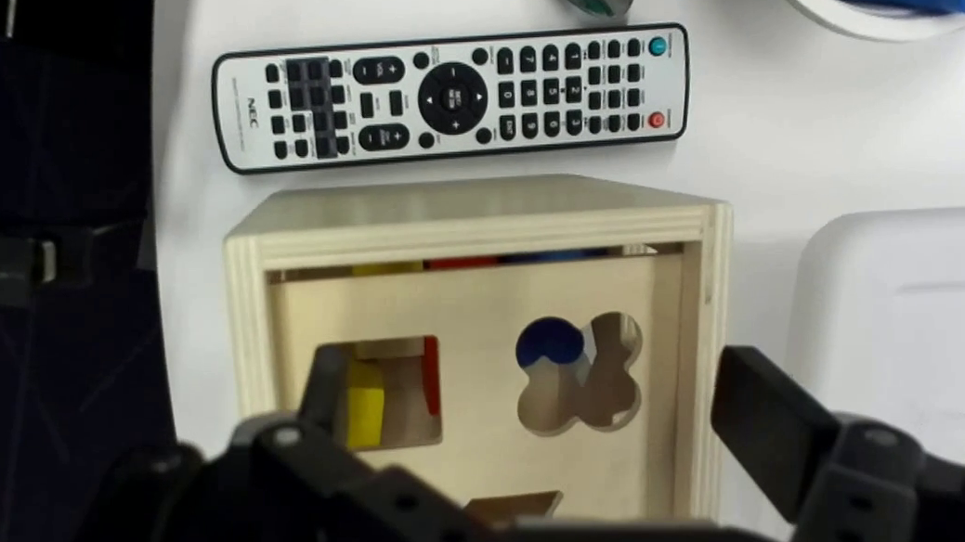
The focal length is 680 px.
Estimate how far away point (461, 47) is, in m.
0.280
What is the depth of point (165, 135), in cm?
29.3
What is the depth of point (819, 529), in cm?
8.6
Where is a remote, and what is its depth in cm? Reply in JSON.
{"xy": [452, 95], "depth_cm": 28.2}
